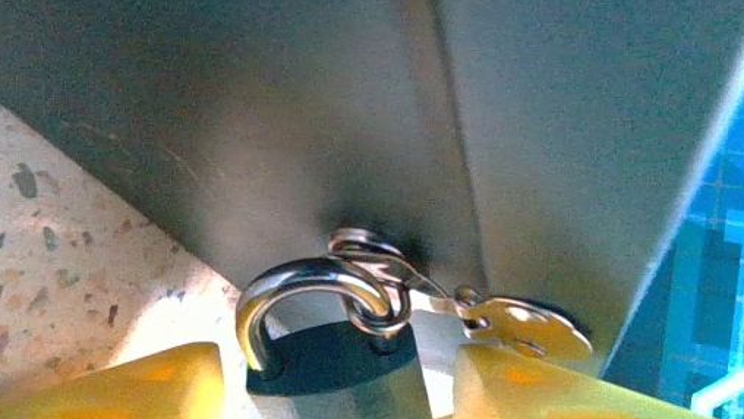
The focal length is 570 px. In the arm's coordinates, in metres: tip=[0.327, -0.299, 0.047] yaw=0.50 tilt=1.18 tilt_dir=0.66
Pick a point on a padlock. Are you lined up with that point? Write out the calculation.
Padlock: pixel (337, 390)
Going straight down, the gripper lands at: (162, 321)
Gap right in the image ≈ -0.013 m (as if seen from straight overhead; perspective puts the point's pixel right of the landing spot)
Gap up in the image ≈ 0.008 m (as if seen from straight overhead; perspective puts the point's pixel below the landing spot)
Image right, in the arm's axes = (cos(yaw), sin(yaw)) = (cos(0.50), sin(0.50)) = (0.878, 0.479)
Image up, in the arm's axes = (-sin(yaw), cos(yaw)) = (-0.479, 0.878)
Move = gap right × image right + gap up × image up = -0.013 × (0.878, 0.479) + 0.008 × (-0.479, 0.878) = (-0.015, 0.001) m
New position = tip + move = (0.327, -0.299) + (-0.015, 0.001) = (0.312, -0.298) m
Distance to move = √((-0.015)² + 0.001²) = 0.015 m
Lined up (within 0.02 m)? 0.015 < 0.02, so yes
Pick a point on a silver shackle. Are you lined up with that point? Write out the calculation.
Silver shackle: pixel (337, 276)
Going straight down, the gripper lands at: (162, 321)
Gap right in the image ≈ -0.011 m (as if seen from straight overhead; perspective puts the point's pixel right of the landing spot)
Gap up in the image ≈ 0.024 m
Image right, in the arm's axes = (cos(yaw), sin(yaw)) = (cos(0.50), sin(0.50)) = (0.878, 0.479)
Image up, in the arm's axes = (-sin(yaw), cos(yaw)) = (-0.479, 0.878)
Move = gap right × image right + gap up × image up = -0.011 × (0.878, 0.479) + 0.024 × (-0.479, 0.878) = (-0.021, 0.016) m
New position = tip + move = (0.327, -0.299) + (-0.021, 0.016) = (0.306, -0.283) m
Distance to move = √((-0.021)² + 0.016²) = 0.026 m
Lined up (within 0.02 m)? 0.026 ≥ 0.02, so no
